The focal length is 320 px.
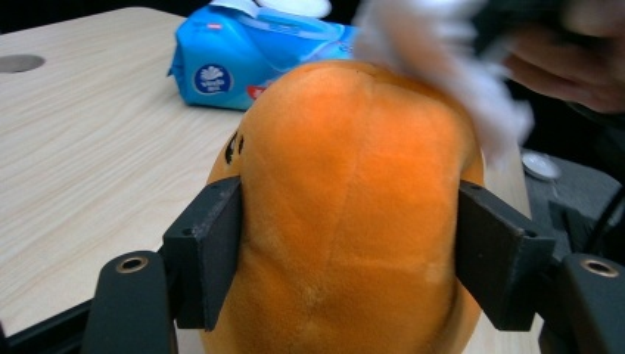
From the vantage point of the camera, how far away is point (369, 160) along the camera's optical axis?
76 mm

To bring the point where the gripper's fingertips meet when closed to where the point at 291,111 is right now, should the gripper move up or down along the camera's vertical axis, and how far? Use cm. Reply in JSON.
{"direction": "up", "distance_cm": 2.4}

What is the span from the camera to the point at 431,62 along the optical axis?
0.277 feet

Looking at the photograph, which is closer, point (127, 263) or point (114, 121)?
point (127, 263)

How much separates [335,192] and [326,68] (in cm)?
3.4

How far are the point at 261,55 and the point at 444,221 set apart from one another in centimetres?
24.8

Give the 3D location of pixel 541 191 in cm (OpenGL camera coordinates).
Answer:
(95.6, -5.7, -132.3)

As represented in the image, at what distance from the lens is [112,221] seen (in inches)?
7.89

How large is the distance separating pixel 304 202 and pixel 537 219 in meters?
1.411

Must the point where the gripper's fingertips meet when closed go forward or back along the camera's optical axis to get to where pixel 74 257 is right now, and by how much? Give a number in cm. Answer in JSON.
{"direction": "forward", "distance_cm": 6.6}

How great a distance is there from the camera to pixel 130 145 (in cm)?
25.8

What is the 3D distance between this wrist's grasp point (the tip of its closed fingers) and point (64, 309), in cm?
15.2

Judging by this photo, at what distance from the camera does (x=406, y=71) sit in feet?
0.279

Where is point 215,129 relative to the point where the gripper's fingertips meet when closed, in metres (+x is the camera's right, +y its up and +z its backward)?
(-0.097, 0.051, -0.176)

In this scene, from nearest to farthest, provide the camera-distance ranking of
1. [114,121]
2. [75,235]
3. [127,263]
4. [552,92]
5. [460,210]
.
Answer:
[127,263] < [460,210] < [552,92] < [75,235] < [114,121]

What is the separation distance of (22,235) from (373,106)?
8.63 inches

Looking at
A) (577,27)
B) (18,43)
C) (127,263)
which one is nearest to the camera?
(127,263)

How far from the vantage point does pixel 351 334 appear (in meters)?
0.075

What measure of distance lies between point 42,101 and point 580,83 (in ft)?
1.324

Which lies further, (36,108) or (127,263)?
(36,108)

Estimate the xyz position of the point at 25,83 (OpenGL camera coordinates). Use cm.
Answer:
(-27.8, 9.1, -30.8)

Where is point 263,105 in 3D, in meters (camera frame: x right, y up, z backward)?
(-0.013, 0.019, -0.085)

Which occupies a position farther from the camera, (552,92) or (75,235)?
(75,235)

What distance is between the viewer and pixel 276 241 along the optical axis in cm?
7.8

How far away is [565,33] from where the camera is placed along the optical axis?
0.386 feet

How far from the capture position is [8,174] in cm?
21.9
